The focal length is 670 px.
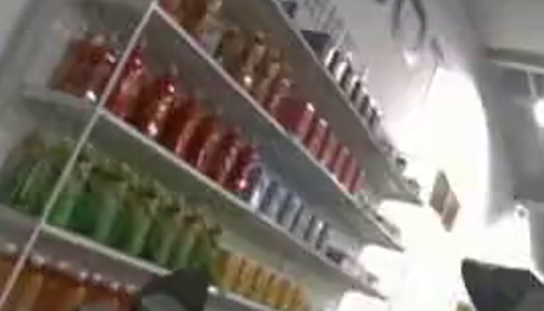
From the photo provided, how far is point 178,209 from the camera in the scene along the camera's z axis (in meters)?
2.386

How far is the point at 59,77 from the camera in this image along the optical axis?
6.513 ft

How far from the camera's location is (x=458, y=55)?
540.0 cm

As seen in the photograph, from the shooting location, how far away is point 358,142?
362.6cm

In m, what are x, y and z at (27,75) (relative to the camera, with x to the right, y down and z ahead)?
(-0.695, -0.229, 1.941)

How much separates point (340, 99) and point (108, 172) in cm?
134.6

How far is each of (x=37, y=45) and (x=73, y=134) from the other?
275 mm

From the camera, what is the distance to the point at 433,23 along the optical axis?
185.48 inches

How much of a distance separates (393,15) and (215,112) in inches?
77.05

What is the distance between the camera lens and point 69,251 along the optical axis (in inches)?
78.01

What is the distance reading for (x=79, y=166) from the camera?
194.6cm

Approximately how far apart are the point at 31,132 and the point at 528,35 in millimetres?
4420

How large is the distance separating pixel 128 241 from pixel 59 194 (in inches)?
12.97

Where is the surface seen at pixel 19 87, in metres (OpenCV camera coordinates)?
(-0.711, -0.193, 1.926)

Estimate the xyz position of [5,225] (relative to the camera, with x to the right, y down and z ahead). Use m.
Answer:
(-0.719, 0.186, 1.864)

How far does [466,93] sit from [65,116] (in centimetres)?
451.3

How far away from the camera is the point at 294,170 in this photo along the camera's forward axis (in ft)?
10.241

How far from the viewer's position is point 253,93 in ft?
8.201
